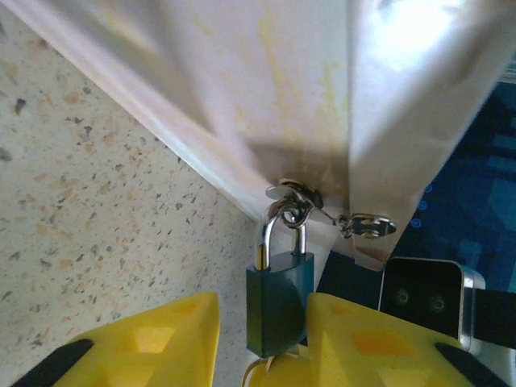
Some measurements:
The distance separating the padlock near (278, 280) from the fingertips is 0.01 m.
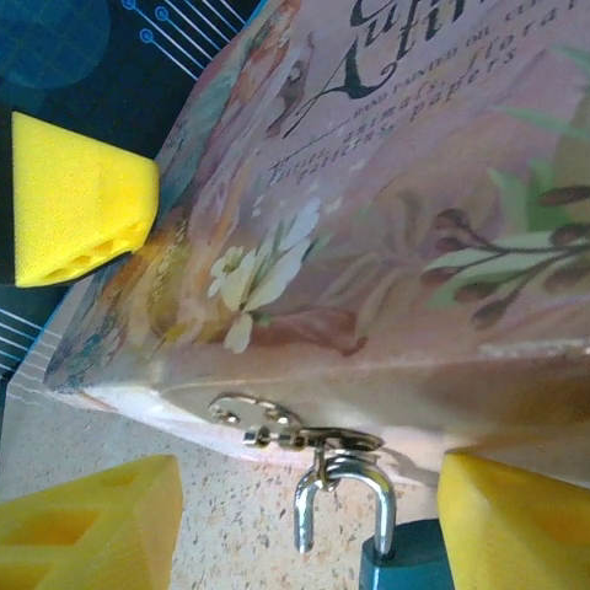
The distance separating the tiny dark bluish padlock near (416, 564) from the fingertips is 0.04 m.
